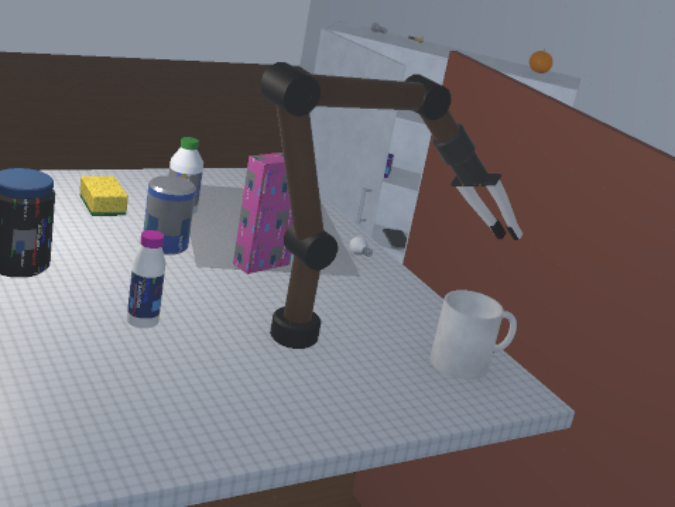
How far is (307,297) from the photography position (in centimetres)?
133.9

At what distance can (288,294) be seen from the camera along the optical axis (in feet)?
4.42

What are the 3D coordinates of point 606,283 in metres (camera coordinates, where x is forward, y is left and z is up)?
(1.755, -0.487, -0.054)

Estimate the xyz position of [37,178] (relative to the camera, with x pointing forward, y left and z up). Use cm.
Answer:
(139.1, 42.7, 10.7)

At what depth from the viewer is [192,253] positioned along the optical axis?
157.8 cm

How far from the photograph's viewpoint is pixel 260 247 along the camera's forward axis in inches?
60.56

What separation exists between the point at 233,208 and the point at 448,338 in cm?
58.4

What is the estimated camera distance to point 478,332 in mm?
1334

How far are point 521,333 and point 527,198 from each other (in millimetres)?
275

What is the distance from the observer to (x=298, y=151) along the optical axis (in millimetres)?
1224

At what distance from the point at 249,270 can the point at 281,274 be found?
5.5cm

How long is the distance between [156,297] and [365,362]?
0.985 feet

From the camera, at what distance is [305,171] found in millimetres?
1242

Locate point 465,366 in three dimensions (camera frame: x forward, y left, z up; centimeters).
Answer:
(135.5, -17.8, -15.7)

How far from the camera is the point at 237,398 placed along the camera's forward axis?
1.22 metres

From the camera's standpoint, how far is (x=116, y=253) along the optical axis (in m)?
1.53
